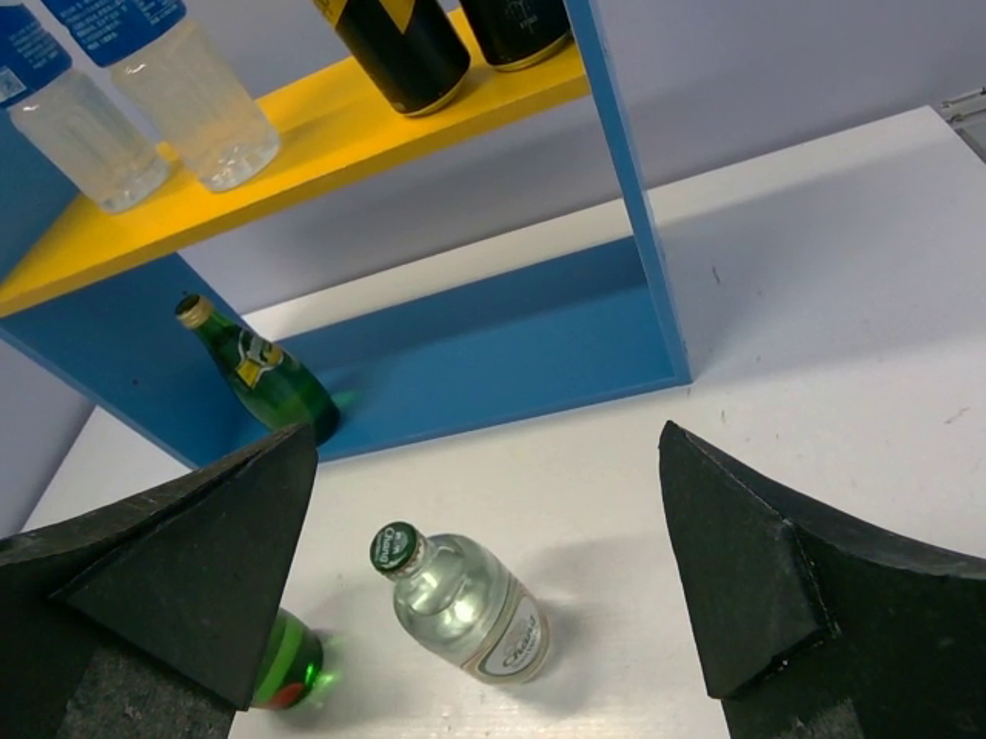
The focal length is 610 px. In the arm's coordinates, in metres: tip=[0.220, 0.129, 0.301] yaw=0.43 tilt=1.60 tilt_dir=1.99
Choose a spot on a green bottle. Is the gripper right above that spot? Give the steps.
Green bottle: pixel (271, 384)
Going straight down, the gripper lands at: (693, 709)
Gap right in the picture ≈ -0.307 m
Gap up in the picture ≈ 0.266 m
Picture right, in the arm's axes = (cos(yaw), sin(yaw)) = (cos(0.43), sin(0.43)) = (0.909, 0.417)
Picture up, in the arm's axes = (-sin(yaw), cos(yaw)) = (-0.417, 0.909)
Move = gap right * picture right + gap up * picture up = -0.307 * (0.909, 0.417) + 0.266 * (-0.417, 0.909) = (-0.390, 0.114) m
Goal = tip + move = (0.220, 0.129) + (-0.390, 0.114) = (-0.170, 0.243) m
Distance to move = sqrt((-0.390)^2 + 0.114^2) = 0.406 m
Lined up (within 0.02 m)? 0.406 >= 0.02, so no
